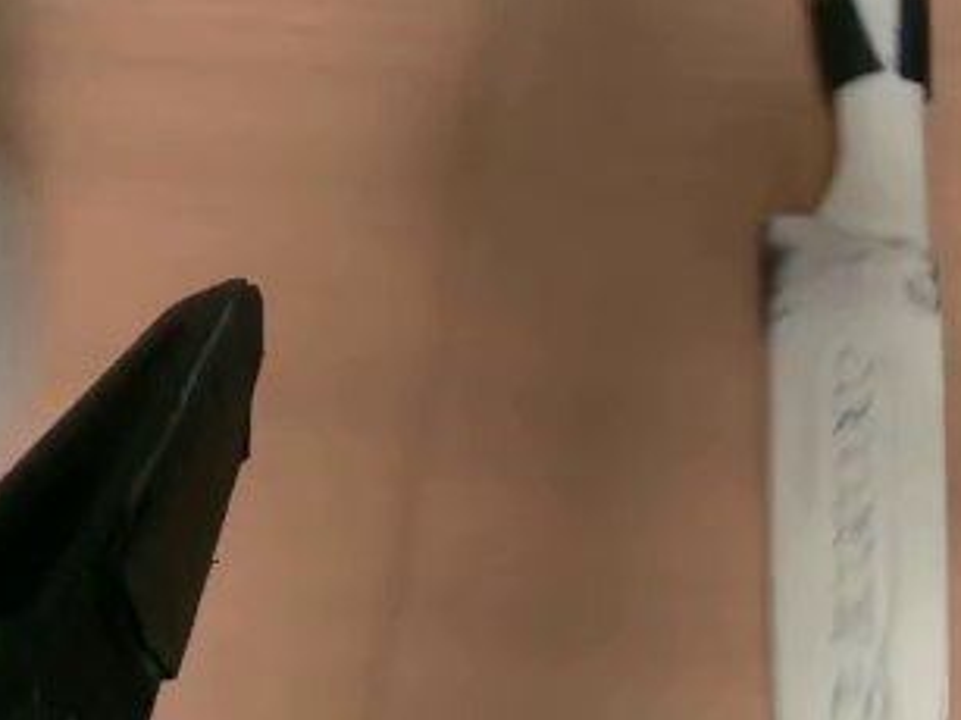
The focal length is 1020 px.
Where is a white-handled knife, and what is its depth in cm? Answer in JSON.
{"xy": [856, 308], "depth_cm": 25.3}
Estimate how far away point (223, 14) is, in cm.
30.9
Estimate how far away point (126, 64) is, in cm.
30.6
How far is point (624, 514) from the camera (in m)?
0.254
